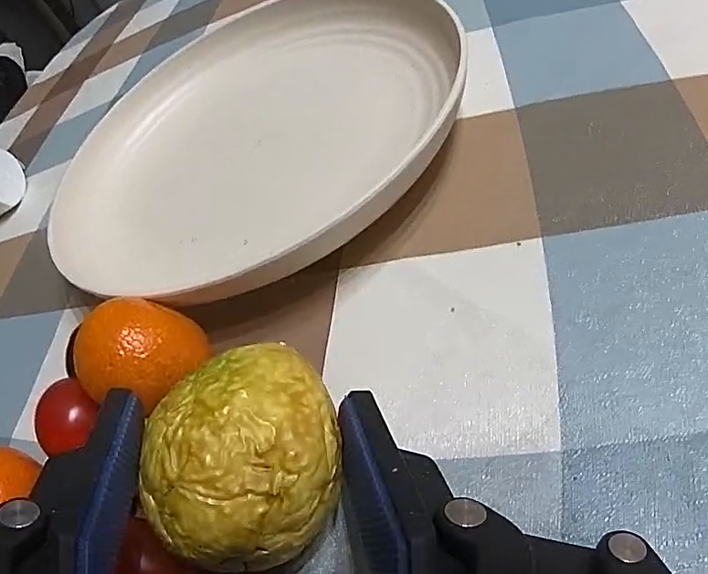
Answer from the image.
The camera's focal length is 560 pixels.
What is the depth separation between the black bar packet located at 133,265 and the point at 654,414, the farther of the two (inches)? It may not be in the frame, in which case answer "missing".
missing
is the point at 141,50 further away than 40 in from cam
Yes or no?
No.
Could you work out the distance between the point at 465,489 and the point at 261,537 (inches)?
2.1 in.
